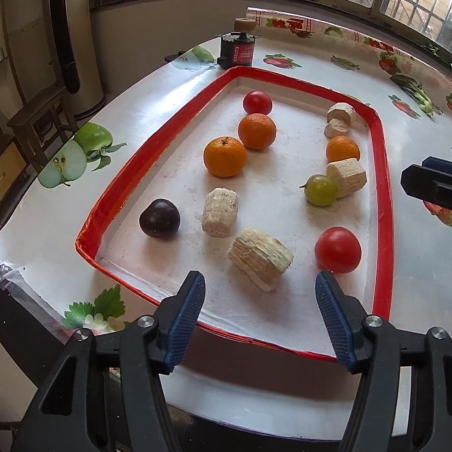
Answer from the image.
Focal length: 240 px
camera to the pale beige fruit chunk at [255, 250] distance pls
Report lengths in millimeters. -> 136 mm
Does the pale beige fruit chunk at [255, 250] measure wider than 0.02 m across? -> yes
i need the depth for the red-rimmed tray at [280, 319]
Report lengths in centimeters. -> 13.9 cm
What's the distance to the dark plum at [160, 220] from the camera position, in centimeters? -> 14.3 cm
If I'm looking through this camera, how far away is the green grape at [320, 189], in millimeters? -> 179 mm
